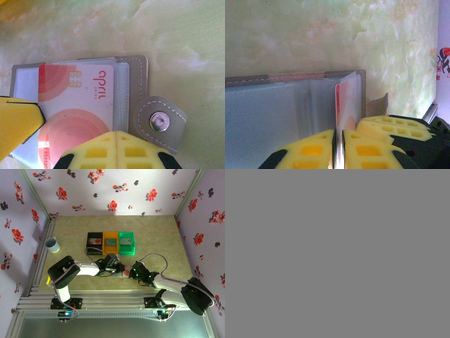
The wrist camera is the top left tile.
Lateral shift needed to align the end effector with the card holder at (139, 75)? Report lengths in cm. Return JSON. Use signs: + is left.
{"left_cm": -1.5}
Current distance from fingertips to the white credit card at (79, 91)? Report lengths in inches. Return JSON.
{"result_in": 1.6}
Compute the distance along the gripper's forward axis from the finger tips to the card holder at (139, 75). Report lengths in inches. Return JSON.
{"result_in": 0.6}
